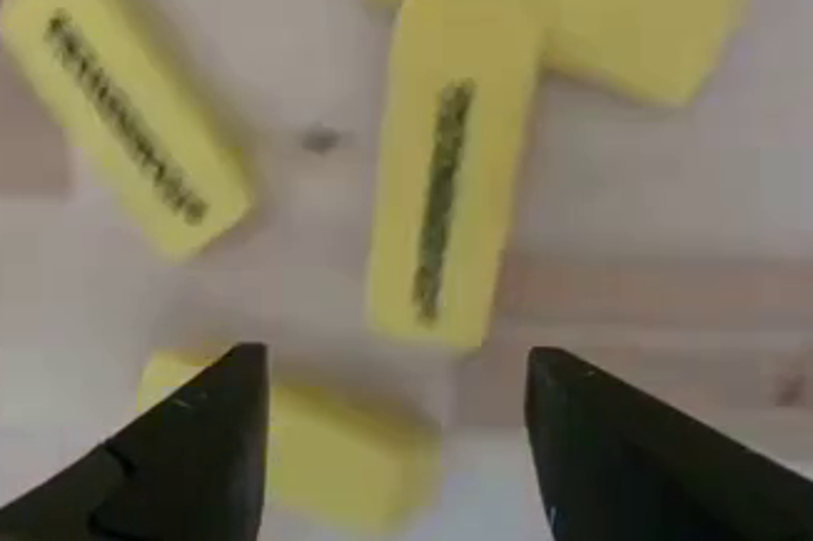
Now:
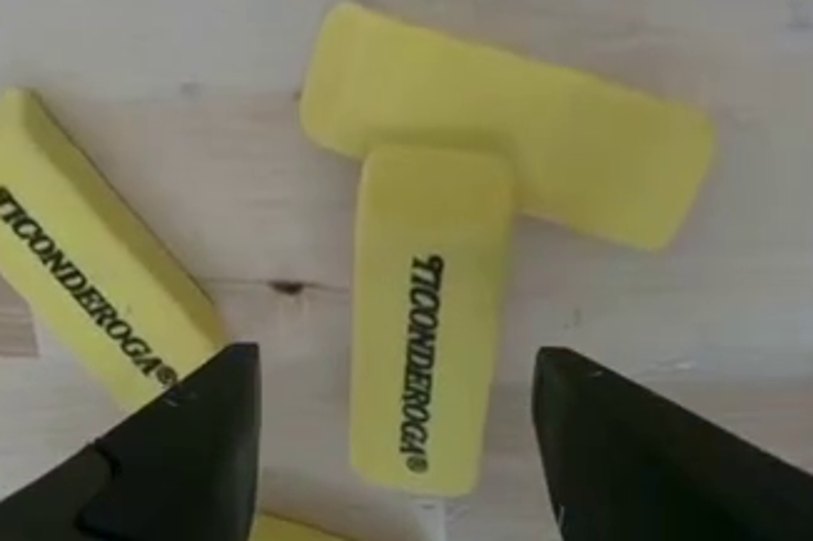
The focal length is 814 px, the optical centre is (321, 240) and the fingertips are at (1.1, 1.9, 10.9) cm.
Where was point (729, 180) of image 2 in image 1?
[750, 48]
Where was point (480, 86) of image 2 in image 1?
out of view
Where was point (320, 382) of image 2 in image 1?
[342, 241]
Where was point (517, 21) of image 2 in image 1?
out of view
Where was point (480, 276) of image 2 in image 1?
[503, 129]
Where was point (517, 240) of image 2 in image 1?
[541, 92]
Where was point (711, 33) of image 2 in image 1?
out of view
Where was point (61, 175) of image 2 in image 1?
[114, 14]
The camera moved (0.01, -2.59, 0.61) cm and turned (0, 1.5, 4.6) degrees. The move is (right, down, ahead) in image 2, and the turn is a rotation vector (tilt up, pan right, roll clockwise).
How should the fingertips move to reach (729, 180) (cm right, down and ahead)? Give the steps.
In image 1: (750, 48)
Lens distortion: small
With the camera's turn undone = (750, 48) rotated by (0, -1.5, -4.6) degrees = (707, 18)
Disparity in y = 18 - 180 = -162 px
Pixels from centre = 18 - 240 = -222 px
Depth = (focal length * move down - pixels from centre * move ahead) / disparity = (814 * (-2.59) - (-222) * 0.61) / (-162) = (-2108.26 - (-135.42)) / (-162) = -1972.84 / (-162) = 12.2 cm
Right of the camera = (x - centre x) * depth / focal length = (729 - 321) * 12.2 / 814 = 6.1 cm
Down from the camera = (y - centre y) * depth / focal length = (180 - 240) * 12.2 / 814 = -0.9 cm
From the fingertips = (right, down, depth) - fingertips = (6.1, -0.9, 12.2) - (1.1, 1.9, 10.9) = (5.0, -2.8, 1.3) cm
Between the fingers? no
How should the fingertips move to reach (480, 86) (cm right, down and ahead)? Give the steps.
In image 1: out of view, so can't triangulate
Estimated depth: about 11.4 cm
Right of the camera = (x - centre x) * depth / focal length = (480 - 321) * 11.4 / 814 = 2.2 cm
Down from the camera = (y - centre y) * depth / focal length = (86 - 240) * 11.4 / 814 = -2.2 cm
From the fingertips = (right, down, depth) - fingertips = (2.2, -2.2, 11.4) - (1.1, 1.9, 10.9) = (1.1, -4.1, 0.5) cm
Between the fingers? no
